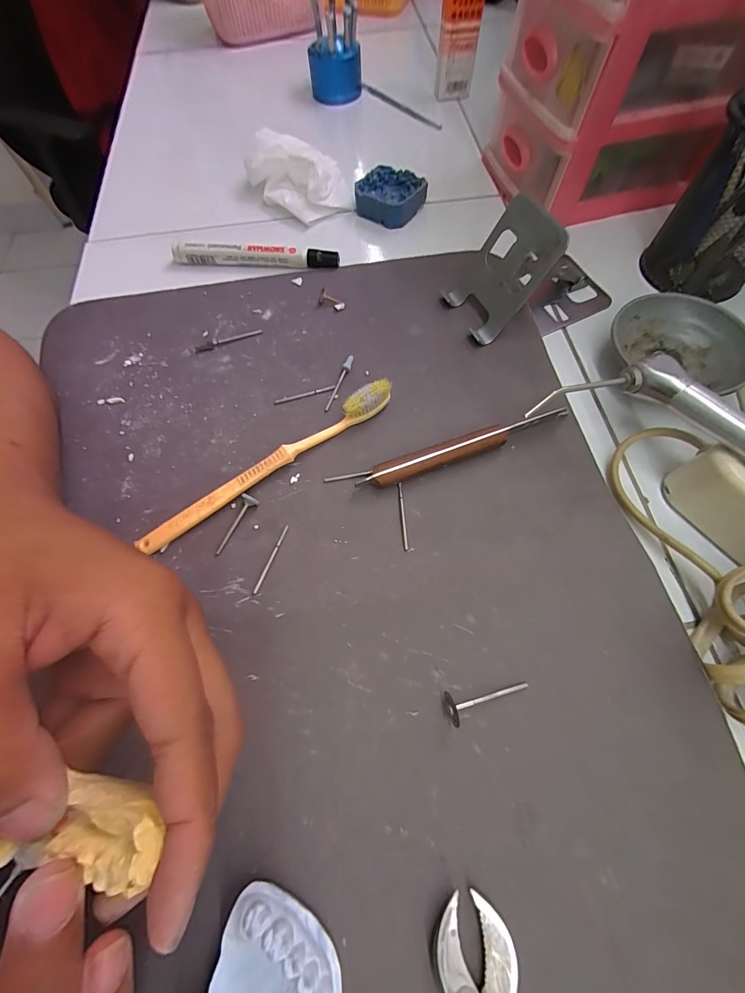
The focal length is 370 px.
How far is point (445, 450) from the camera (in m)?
0.229
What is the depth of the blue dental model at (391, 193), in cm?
34.6
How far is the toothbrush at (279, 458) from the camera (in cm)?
23.7
